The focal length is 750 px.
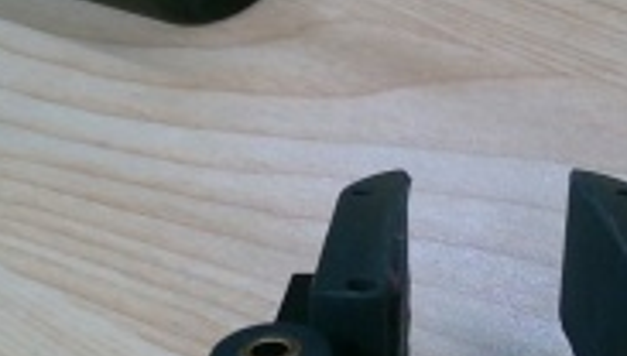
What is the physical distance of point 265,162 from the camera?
15.9cm

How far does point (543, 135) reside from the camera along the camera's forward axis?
0.14 metres

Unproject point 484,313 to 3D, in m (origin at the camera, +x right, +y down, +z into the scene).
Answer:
(0.030, 0.023, 0.126)

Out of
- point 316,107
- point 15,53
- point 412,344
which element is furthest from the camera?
point 15,53

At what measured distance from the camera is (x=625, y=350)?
0.07 metres

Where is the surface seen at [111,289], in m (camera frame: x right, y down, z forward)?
(-0.038, 0.022, 0.151)

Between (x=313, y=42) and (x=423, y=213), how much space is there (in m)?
0.06

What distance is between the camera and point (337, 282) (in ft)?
0.25

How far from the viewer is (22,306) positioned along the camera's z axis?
155 millimetres

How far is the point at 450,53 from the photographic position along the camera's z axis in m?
0.16

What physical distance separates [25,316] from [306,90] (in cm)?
7.3

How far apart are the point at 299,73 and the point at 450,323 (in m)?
0.07

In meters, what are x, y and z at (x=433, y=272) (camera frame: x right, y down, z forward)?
(0.022, 0.017, 0.133)

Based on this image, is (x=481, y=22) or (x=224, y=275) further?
(x=481, y=22)

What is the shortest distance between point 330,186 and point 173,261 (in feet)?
0.11

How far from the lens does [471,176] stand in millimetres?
143

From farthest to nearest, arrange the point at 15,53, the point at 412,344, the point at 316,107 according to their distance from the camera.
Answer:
the point at 15,53, the point at 316,107, the point at 412,344

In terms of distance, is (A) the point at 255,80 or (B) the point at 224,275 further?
(A) the point at 255,80

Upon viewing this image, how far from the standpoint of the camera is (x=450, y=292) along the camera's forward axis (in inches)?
5.11

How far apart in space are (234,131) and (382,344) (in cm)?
10.1

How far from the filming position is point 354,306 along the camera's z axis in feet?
0.24

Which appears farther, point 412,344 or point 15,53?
point 15,53

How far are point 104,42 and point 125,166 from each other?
4.3cm
